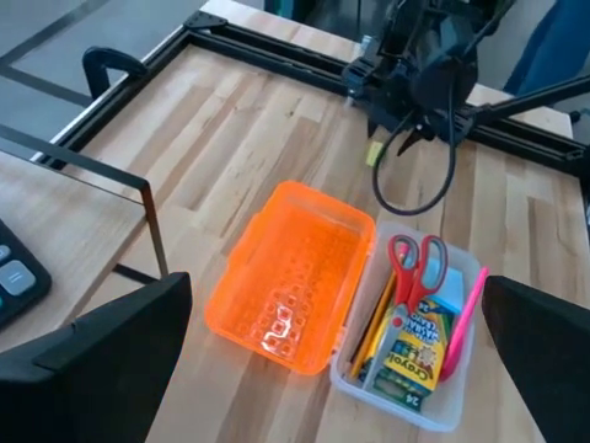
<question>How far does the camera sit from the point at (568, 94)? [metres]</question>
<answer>0.572</answer>
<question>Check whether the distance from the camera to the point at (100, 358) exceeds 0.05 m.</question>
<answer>Yes.</answer>
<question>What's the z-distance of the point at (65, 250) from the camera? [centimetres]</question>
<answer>29.7</answer>
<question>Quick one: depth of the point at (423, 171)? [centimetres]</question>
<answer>62.1</answer>
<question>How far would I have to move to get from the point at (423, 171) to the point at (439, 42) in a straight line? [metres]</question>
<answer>0.237</answer>
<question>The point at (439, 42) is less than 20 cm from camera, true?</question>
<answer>No.</answer>
